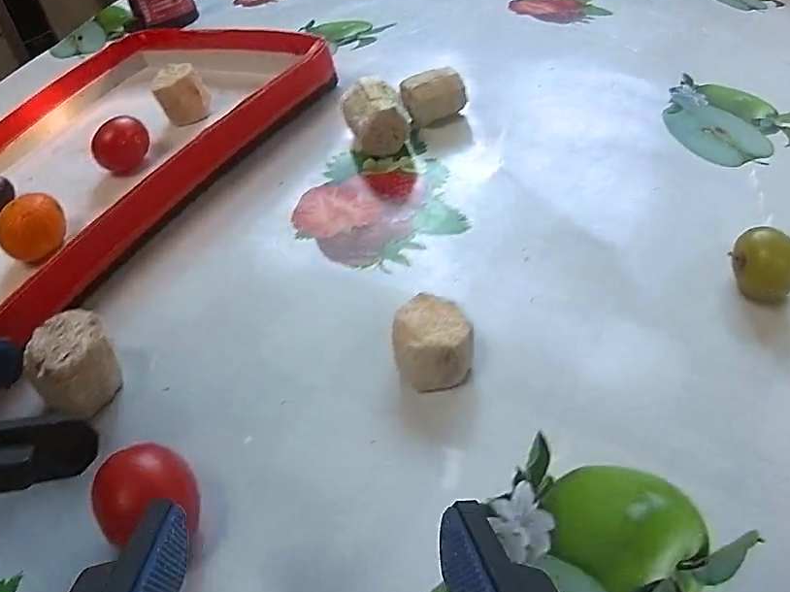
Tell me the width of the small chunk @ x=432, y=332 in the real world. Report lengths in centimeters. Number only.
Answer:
2.4
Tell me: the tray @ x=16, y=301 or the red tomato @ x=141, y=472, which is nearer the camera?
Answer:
red tomato
